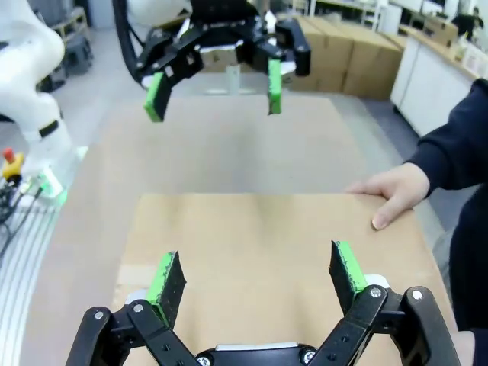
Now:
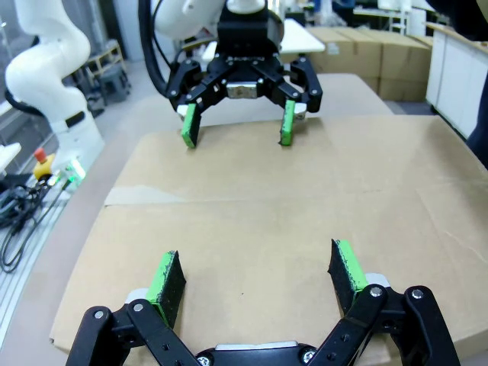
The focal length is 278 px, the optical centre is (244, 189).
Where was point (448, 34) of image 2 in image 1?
[422, 42]
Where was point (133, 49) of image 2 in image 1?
[98, 17]
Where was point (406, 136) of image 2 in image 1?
[376, 221]
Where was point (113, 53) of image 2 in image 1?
[78, 21]
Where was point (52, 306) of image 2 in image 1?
[60, 344]
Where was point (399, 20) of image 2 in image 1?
[372, 14]
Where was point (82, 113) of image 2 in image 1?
[56, 122]
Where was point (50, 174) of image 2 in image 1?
[20, 177]
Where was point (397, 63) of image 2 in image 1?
[366, 61]
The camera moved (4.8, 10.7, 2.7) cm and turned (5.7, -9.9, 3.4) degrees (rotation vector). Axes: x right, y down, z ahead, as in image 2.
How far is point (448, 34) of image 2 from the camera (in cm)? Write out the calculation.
Match in image 1: (422, 42)
Lens distortion: too large to triangulate
Depth by eye ≈ 164.5 cm
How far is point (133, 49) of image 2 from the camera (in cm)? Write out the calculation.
Match in image 1: (98, 17)
Lens distortion: too large to triangulate
Depth by eye ≈ 458.3 cm
